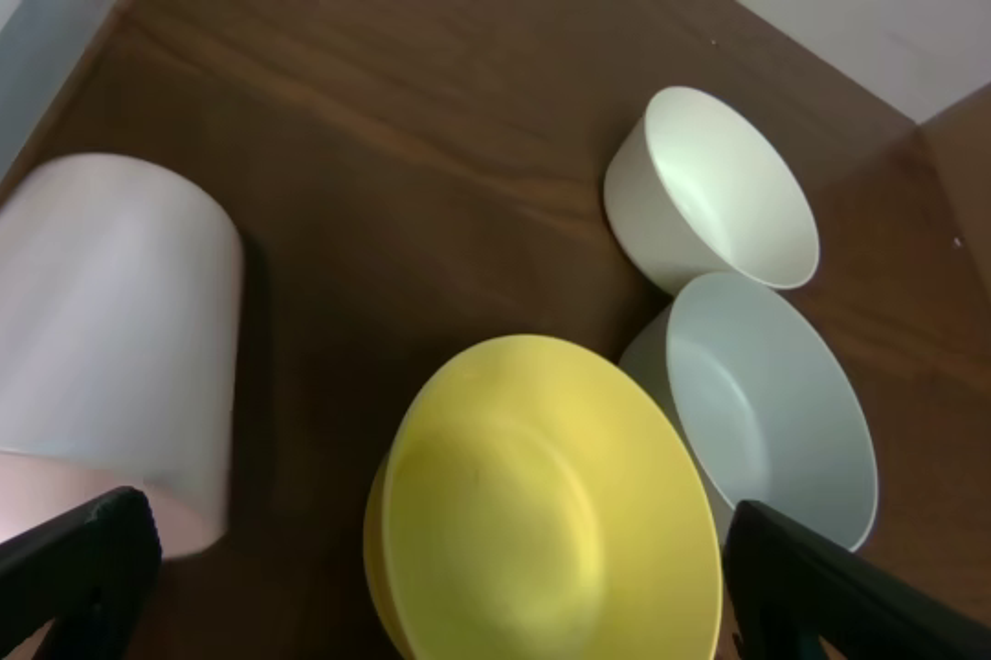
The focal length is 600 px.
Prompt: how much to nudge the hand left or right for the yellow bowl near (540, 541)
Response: For the yellow bowl: 3.9 cm right.

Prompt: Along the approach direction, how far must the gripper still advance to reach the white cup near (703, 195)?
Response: That'd be 28.1 cm.

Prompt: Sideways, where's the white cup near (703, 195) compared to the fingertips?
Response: My estimate is 15.9 cm right.

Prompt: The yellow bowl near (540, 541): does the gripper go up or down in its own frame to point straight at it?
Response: You'd move down.

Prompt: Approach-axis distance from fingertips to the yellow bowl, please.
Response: Still 9.2 cm.

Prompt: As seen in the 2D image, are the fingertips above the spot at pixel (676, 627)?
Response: Yes.

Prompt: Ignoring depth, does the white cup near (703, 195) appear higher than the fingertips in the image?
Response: Yes.

